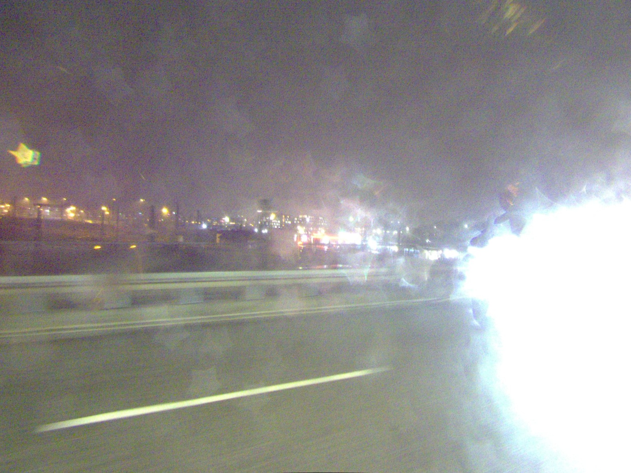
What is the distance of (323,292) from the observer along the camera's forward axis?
9.09 metres

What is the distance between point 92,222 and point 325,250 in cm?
1621

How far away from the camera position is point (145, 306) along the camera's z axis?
7273 mm

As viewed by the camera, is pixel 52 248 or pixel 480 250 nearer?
pixel 52 248

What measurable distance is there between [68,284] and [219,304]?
2582mm

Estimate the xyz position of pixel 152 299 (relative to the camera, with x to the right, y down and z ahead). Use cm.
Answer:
(-324, 121, 785)

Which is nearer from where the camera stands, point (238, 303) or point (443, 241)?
point (238, 303)

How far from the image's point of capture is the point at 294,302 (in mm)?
8250

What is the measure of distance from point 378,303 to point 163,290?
15.4 ft

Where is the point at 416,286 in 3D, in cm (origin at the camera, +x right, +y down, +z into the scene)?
(274, 131, 1044)

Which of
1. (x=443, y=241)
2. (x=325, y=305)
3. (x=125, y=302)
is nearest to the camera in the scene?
(x=125, y=302)

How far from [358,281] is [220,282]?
427cm

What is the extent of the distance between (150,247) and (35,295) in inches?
111

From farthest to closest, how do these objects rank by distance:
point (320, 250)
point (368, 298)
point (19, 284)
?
1. point (320, 250)
2. point (368, 298)
3. point (19, 284)

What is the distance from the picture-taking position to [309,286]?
9358 millimetres

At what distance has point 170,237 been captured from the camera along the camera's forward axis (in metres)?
10.4

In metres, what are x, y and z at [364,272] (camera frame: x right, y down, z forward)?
(1.22, 0.85, 9.47)

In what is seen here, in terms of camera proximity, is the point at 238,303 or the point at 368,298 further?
the point at 368,298

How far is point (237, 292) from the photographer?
8.70 meters

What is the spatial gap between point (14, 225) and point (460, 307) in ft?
127

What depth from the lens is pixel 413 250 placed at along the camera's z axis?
14.2m

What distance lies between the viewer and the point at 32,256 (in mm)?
9066

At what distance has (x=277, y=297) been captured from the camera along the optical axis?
838cm
